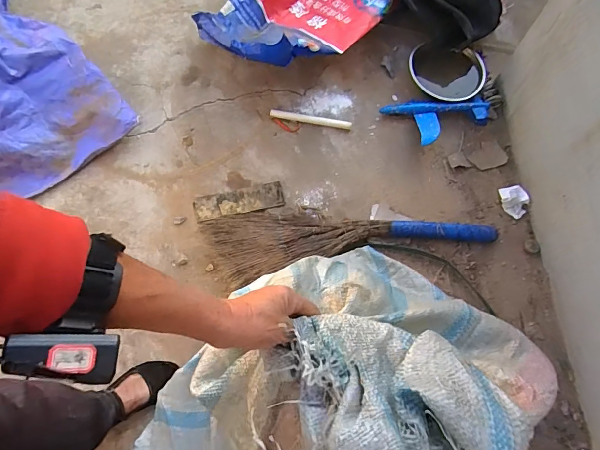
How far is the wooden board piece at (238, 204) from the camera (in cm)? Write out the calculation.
Endpoints: (194, 211), (283, 193)
Real span ≈ 24.6 cm
Span in pixels = sqrt((283 - 194)^2 + (211 - 193)^2) = 91 px
Focal length ≈ 390 px
Depth = focal length * real span / span in pixels = 390 * 24.6 / 91 = 105.4 cm
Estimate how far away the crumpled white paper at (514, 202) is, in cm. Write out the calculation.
Endpoints: (516, 185), (516, 219)
Real span ≈ 9.5 cm
Span in pixels = 219 - 185 = 34 px
Depth = focal length * real span / span in pixels = 390 * 9.5 / 34 = 109.0 cm
